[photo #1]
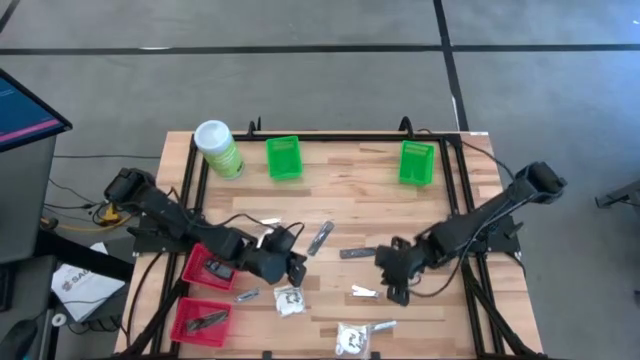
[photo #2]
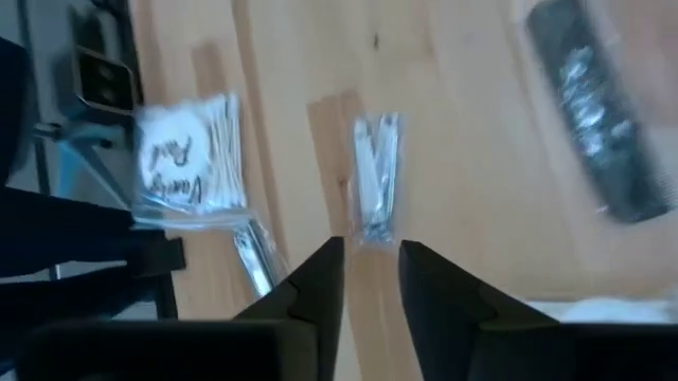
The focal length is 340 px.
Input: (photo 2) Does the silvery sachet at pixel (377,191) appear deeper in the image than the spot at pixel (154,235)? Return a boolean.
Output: false
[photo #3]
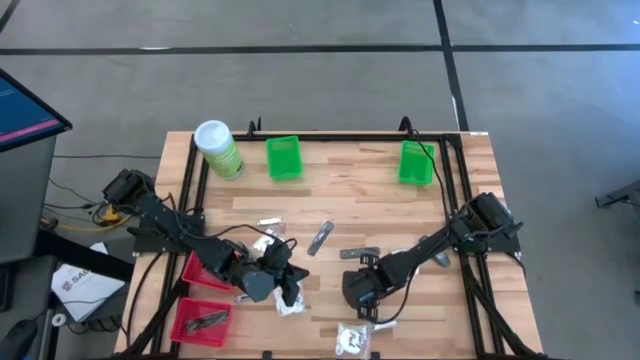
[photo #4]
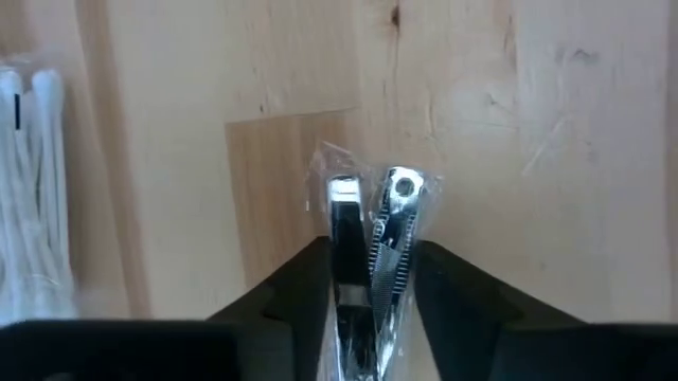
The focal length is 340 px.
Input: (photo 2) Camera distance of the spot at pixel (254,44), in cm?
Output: 25.2 centimeters
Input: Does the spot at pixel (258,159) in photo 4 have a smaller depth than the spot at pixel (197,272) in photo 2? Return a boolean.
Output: true
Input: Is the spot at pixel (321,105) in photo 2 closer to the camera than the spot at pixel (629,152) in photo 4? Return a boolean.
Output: false
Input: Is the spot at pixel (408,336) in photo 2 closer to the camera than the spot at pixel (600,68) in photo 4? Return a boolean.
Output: false
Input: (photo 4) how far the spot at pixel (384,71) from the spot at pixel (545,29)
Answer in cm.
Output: 4.6 centimeters
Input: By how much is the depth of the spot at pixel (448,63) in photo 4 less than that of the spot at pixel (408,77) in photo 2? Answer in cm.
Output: 11.6 centimeters
